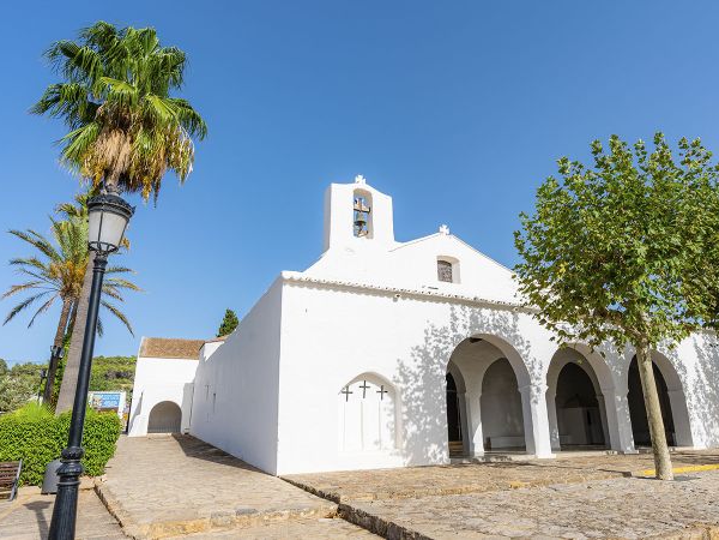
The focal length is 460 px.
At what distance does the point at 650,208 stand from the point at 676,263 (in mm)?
1285

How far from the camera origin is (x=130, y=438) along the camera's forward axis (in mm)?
25162

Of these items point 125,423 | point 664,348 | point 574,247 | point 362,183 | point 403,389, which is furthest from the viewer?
point 125,423

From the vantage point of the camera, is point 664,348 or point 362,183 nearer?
point 664,348

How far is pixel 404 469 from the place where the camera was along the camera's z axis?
10355 millimetres

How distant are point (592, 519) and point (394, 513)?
2405mm

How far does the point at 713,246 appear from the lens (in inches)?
384

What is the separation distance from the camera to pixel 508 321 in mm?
13173

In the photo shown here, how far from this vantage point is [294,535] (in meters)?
5.56

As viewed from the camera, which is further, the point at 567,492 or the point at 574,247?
the point at 574,247

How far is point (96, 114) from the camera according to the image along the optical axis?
12432mm

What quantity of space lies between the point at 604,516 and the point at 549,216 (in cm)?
612

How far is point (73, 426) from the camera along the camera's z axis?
4771mm

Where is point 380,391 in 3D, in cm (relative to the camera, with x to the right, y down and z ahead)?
(56, 302, 1146)

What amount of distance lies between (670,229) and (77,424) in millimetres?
10072

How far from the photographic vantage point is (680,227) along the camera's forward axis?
8857mm

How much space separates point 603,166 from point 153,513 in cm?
1016

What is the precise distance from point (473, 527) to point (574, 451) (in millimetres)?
11163

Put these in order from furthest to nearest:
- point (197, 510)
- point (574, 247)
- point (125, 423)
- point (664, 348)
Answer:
point (125, 423) > point (664, 348) > point (574, 247) > point (197, 510)

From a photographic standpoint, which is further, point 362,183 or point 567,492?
point 362,183

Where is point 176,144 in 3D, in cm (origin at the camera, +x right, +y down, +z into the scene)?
(-488, -338, 1294)

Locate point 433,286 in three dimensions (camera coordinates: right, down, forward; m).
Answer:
(2.77, 0.60, 16.89)

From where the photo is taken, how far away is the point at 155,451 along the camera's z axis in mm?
17153
